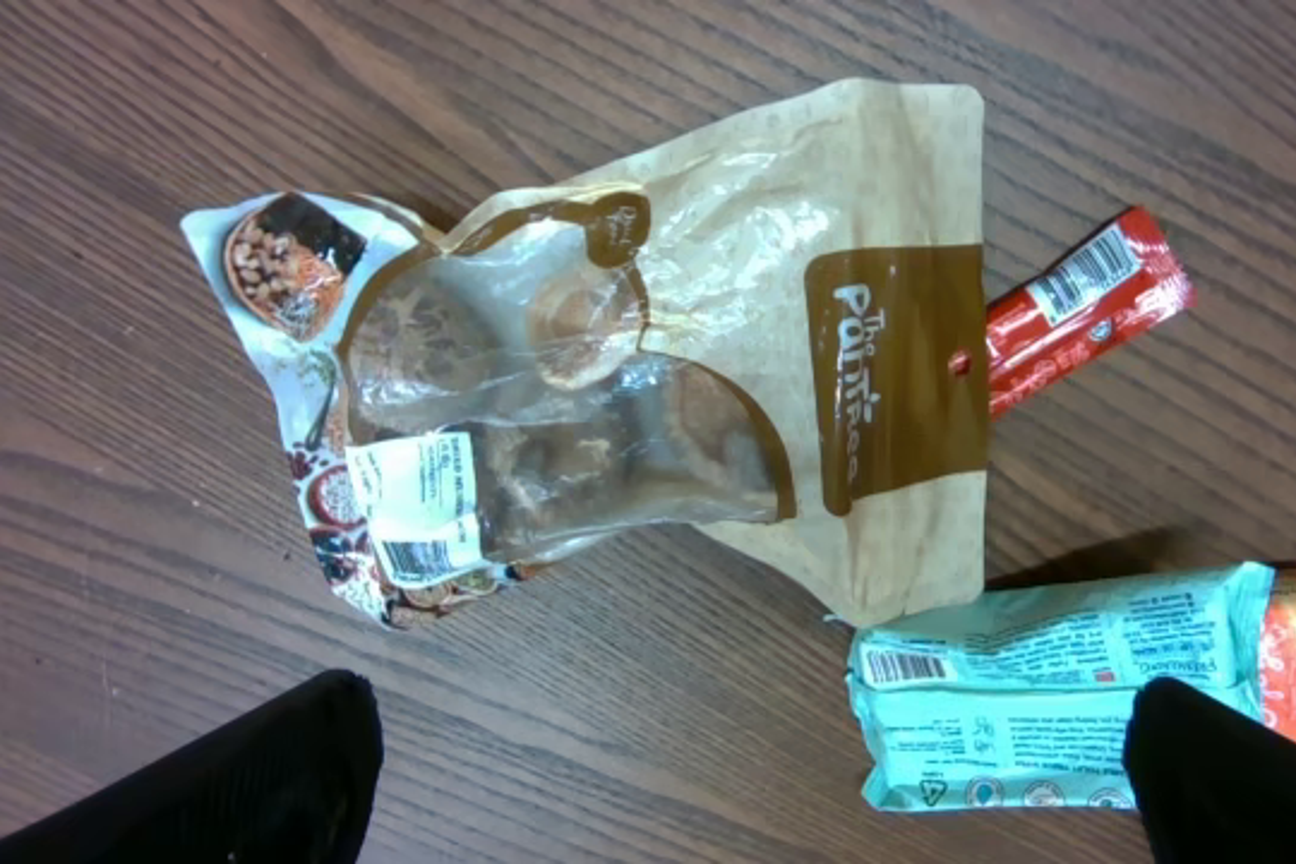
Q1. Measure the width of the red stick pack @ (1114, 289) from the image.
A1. roughly 3.0 cm

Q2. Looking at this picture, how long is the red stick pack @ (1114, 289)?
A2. roughly 6.2 cm

